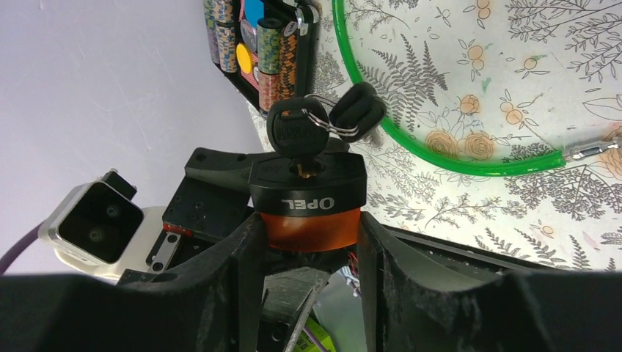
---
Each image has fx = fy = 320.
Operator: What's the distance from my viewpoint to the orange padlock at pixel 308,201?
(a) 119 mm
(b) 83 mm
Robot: (a)
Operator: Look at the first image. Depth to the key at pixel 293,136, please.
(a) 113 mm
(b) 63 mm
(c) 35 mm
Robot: (a)
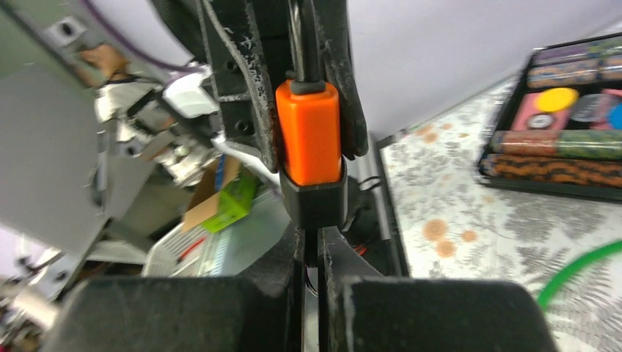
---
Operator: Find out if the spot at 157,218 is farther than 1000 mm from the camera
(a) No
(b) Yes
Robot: (b)
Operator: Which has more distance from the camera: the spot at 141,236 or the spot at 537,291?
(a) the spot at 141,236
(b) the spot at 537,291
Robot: (a)
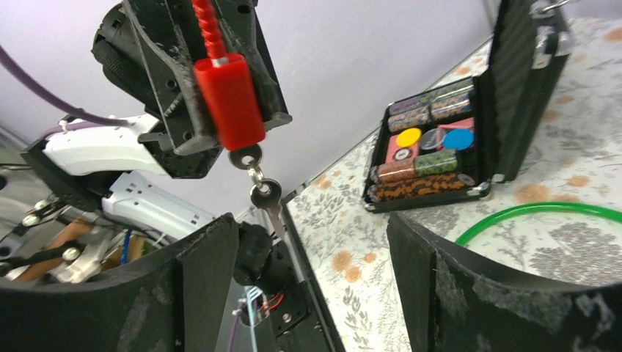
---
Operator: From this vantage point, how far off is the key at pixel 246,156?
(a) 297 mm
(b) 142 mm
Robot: (b)
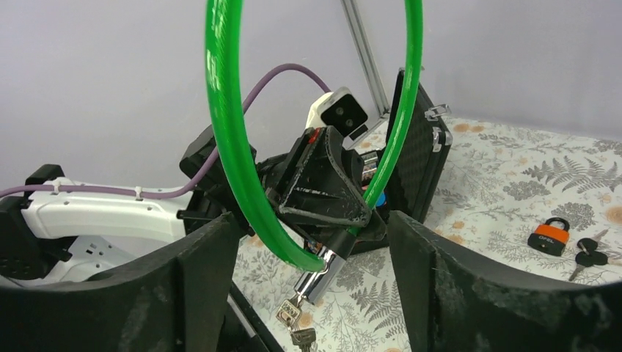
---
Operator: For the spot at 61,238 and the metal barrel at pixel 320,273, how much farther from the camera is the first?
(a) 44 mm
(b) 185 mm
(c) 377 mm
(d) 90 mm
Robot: (b)
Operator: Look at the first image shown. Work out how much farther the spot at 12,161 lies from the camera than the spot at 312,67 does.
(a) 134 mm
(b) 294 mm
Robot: (a)
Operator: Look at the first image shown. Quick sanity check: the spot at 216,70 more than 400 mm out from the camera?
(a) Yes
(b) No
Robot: (a)
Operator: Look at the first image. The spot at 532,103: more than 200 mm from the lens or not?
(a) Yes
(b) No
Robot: (a)
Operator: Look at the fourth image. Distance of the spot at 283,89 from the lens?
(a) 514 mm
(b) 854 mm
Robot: (b)
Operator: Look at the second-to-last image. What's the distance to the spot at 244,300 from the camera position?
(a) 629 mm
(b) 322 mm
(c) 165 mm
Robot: (a)
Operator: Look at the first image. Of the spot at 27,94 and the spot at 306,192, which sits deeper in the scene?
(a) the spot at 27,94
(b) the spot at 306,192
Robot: (a)
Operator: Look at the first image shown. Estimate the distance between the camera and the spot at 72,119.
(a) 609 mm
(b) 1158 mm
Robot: (a)
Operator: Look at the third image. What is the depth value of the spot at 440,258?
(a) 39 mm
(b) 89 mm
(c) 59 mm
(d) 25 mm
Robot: (b)
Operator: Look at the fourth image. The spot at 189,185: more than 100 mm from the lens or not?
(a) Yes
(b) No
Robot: (a)
